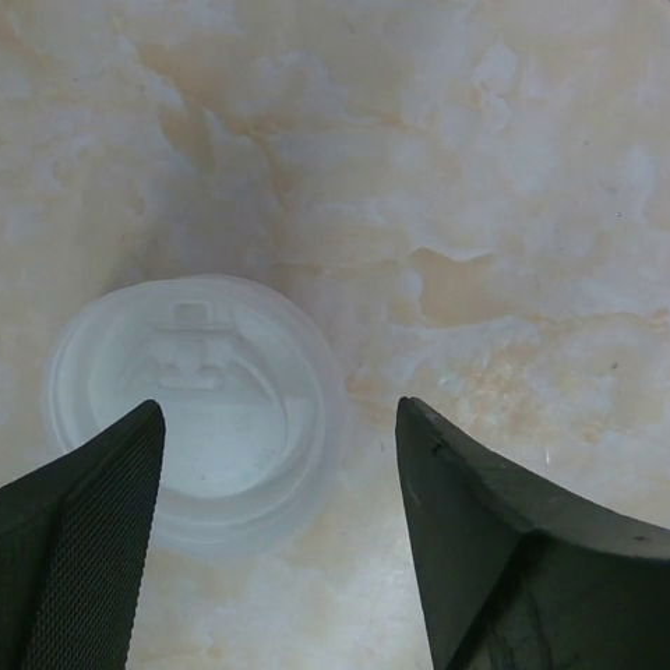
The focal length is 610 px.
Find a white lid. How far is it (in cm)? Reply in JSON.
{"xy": [197, 342], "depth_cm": 17.9}
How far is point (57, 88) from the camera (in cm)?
21.4
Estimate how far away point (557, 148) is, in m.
0.219
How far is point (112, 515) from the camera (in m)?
0.101
